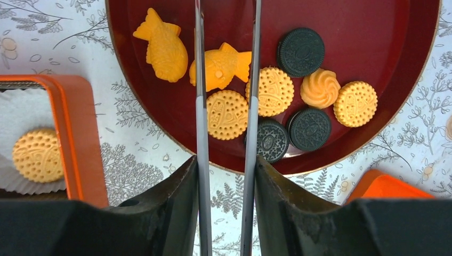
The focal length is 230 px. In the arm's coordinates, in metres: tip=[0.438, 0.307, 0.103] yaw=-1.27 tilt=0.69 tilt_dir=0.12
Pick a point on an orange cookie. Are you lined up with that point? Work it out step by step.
Orange cookie: pixel (226, 103)
Going straight down, the gripper lands at: (215, 134)
Error right in the image ≈ 0.011 m
Error up in the image ≈ 0.029 m
Image right, in the arm's axes = (cos(yaw), sin(yaw)) = (cos(-1.27), sin(-1.27)) = (0.296, -0.955)
Image up, in the arm's axes = (-sin(yaw), cos(yaw)) = (0.955, 0.296)
Move = error right · image right + error up · image up = 0.011 · (0.296, -0.955) + 0.029 · (0.955, 0.296) = (0.031, -0.002) m
New position = tip + move = (0.438, 0.307) + (0.031, -0.002) = (0.469, 0.305) m
Distance to move = √(0.031² + (-0.002)²) = 0.031 m
Lined up (within 0.02 m)? 0.031 ≥ 0.02, so no
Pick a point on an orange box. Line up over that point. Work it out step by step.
Orange box: pixel (68, 88)
Going straight down, the gripper lands at: (215, 134)
Error right in the image ≈ -0.113 m
Error up in the image ≈ 0.045 m
Image right, in the arm's axes = (cos(yaw), sin(yaw)) = (cos(-1.27), sin(-1.27)) = (0.296, -0.955)
Image up, in the arm's axes = (-sin(yaw), cos(yaw)) = (0.955, 0.296)
Move = error right · image right + error up · image up = -0.113 · (0.296, -0.955) + 0.045 · (0.955, 0.296) = (0.010, 0.121) m
New position = tip + move = (0.438, 0.307) + (0.010, 0.121) = (0.448, 0.428) m
Distance to move = √(0.010² + 0.121²) = 0.121 m
Lined up to begin with (within 0.02 m)? 0.121 ≥ 0.02, so no
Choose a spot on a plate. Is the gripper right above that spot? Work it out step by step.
Plate: pixel (377, 33)
Going straight down, the gripper lands at: (215, 134)
Error right in the image ≈ 0.172 m
Error up in the image ≈ 0.099 m
Image right, in the arm's axes = (cos(yaw), sin(yaw)) = (cos(-1.27), sin(-1.27)) = (0.296, -0.955)
Image up, in the arm's axes = (-sin(yaw), cos(yaw)) = (0.955, 0.296)
Move = error right · image right + error up · image up = 0.172 · (0.296, -0.955) + 0.099 · (0.955, 0.296) = (0.145, -0.135) m
New position = tip + move = (0.438, 0.307) + (0.145, -0.135) = (0.583, 0.172) m
Distance to move = √(0.145² + (-0.135)²) = 0.198 m
Lined up (within 0.02 m)? 0.198 ≥ 0.02, so no
